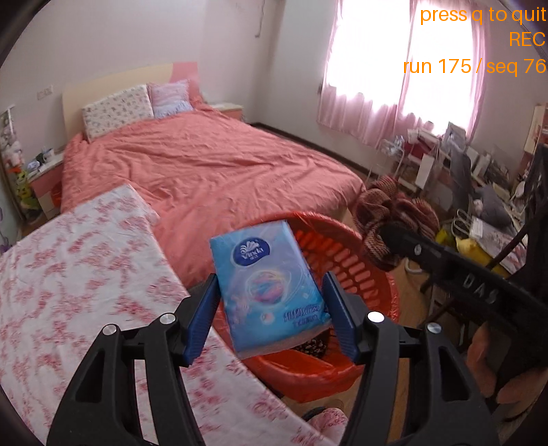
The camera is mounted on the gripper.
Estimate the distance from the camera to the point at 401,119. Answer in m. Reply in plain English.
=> It's roughly 1.654 meters from the lens.
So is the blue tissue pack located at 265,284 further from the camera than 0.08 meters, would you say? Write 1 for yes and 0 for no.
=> 1
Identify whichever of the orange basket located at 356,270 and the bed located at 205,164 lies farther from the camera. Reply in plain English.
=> It's the bed.
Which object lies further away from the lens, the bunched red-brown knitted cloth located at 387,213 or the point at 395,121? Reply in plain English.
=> The point at 395,121 is farther.
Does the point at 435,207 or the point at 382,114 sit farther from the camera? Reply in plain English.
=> The point at 382,114 is the more distant one.
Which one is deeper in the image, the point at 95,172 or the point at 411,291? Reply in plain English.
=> Farther: the point at 411,291
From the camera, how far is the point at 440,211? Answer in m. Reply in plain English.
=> Roughly 1.414 meters.
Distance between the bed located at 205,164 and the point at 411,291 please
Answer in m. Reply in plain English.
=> Approximately 1.439 meters.
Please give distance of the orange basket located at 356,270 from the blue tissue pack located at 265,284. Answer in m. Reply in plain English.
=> approx 0.307 meters
